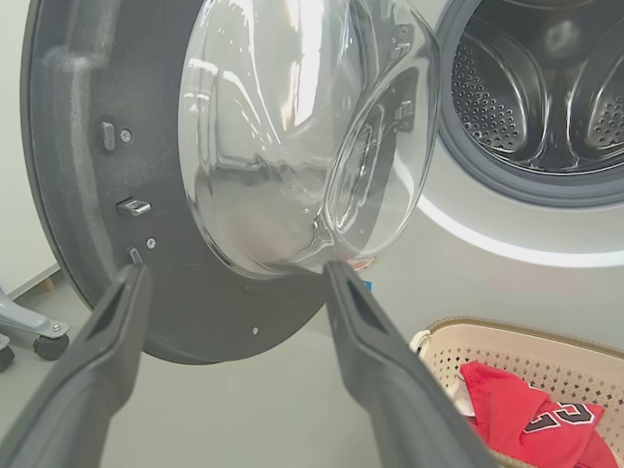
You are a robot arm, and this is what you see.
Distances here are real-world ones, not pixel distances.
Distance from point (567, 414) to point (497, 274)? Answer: approx 19.3 cm
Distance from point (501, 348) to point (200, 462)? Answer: approx 43.3 cm
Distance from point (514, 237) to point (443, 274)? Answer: approx 11.3 cm
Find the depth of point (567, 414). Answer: Estimated at 60.5 cm.
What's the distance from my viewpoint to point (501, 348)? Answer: Depth: 66.5 cm.
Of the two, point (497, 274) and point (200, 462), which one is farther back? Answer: The more distant is point (497, 274).
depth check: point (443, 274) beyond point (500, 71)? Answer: No.
